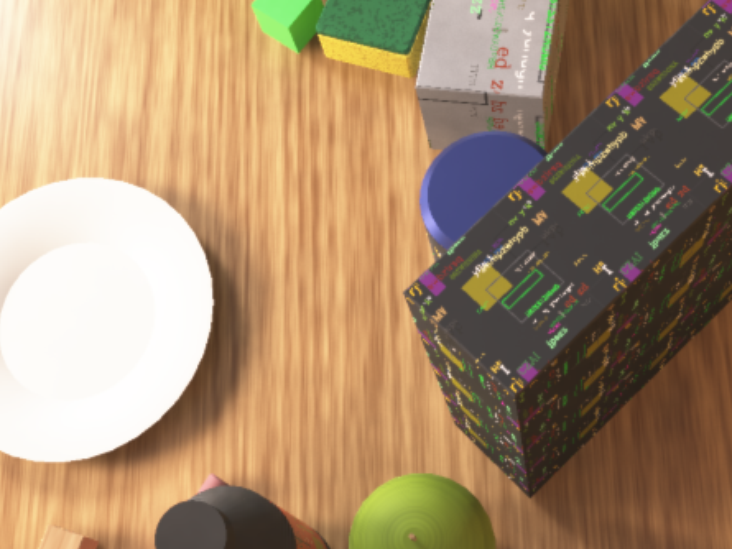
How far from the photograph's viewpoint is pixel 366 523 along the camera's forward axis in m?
0.55

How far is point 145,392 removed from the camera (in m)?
0.64

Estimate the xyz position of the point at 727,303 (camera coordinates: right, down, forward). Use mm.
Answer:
(192, 16, 613)

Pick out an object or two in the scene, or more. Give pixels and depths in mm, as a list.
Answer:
- cube [288, 10]: 687 mm
- box [497, 15]: 611 mm
- plate [71, 319]: 669 mm

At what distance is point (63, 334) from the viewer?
26.25 inches

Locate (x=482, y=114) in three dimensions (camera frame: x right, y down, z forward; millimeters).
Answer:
(63, -86, 620)

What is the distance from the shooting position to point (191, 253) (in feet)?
2.17

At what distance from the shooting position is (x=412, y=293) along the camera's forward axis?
0.41 m

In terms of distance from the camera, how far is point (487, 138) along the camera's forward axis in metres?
0.54

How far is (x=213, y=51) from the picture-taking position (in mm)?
721

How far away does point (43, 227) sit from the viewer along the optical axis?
2.251ft
